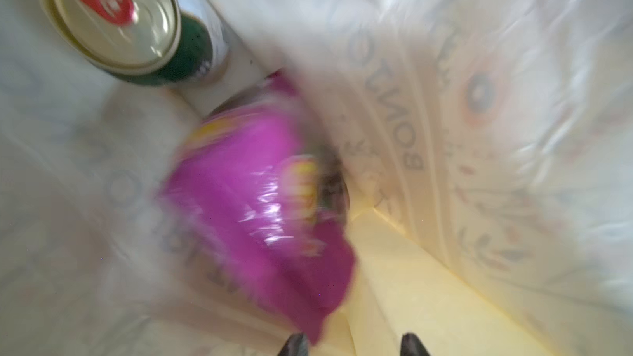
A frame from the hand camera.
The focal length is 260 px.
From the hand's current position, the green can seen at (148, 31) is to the left.
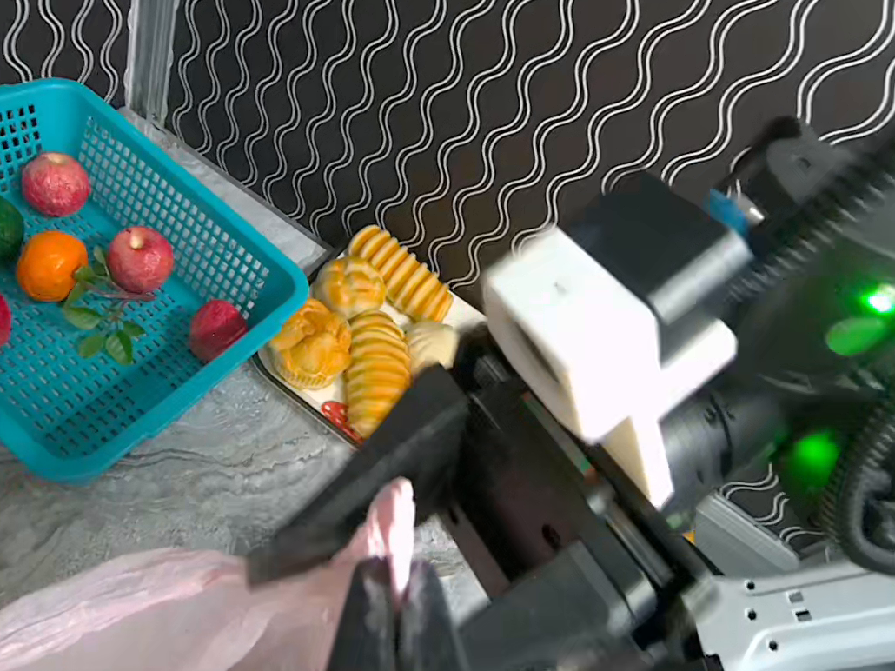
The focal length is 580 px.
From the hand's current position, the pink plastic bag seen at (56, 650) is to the left.
